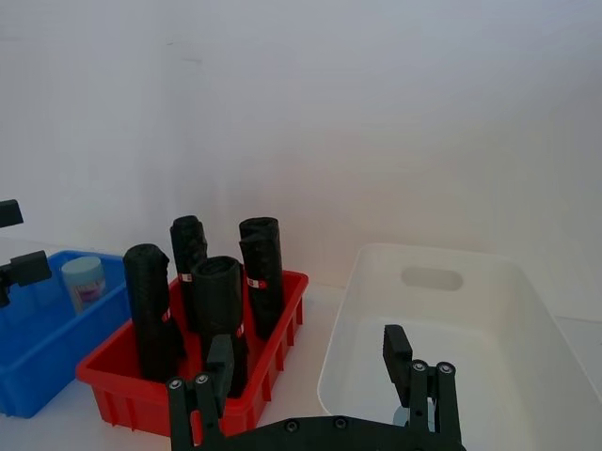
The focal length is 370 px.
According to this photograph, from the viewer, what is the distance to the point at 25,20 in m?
0.584

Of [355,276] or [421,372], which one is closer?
[421,372]

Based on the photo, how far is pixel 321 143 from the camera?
0.532 metres

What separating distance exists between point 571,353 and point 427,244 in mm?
263

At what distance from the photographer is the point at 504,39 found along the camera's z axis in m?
0.421

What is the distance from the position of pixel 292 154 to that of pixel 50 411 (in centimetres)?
42.6

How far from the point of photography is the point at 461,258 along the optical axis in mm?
470

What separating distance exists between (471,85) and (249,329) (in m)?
0.420

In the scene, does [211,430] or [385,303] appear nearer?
[211,430]

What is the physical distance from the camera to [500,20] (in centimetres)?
41.5

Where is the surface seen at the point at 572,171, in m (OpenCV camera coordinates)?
(0.337, -0.068, 0.453)

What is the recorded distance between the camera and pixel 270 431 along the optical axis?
11.1cm

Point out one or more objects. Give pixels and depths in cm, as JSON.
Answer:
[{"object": "cotton swabs", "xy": [83, 283], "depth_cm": 50.5}]

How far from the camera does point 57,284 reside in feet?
1.873

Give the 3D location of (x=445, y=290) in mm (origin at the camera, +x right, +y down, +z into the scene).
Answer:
(193, 86, 491)

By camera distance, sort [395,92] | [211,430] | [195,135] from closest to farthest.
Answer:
[211,430] < [395,92] < [195,135]

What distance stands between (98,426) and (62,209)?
500 millimetres

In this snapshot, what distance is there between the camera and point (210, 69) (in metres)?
0.535
